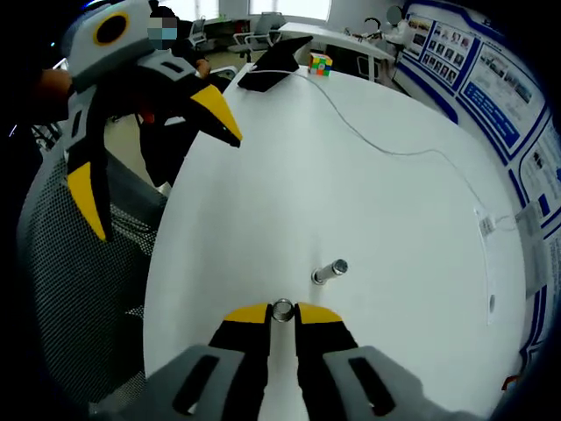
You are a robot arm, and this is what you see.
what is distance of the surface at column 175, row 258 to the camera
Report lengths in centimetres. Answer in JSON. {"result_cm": 16.8}
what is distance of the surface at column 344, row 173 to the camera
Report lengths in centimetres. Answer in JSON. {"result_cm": 23.4}
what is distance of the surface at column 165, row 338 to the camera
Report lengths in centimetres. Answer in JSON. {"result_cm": 12.9}
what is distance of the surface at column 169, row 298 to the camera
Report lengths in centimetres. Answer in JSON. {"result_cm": 14.9}
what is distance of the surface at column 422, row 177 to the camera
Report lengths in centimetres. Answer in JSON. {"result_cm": 25.3}
